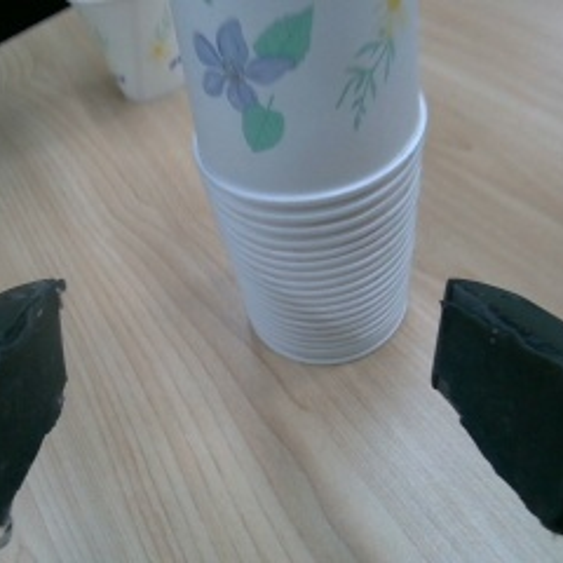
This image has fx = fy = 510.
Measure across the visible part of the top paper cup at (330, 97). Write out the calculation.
True size ≈ 6.2 cm
Edges: (191, 97), (418, 97)
Apparent size = 418 - 191 = 227 px
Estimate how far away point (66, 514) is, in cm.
21.0
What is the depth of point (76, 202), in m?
0.326
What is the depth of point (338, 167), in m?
0.137
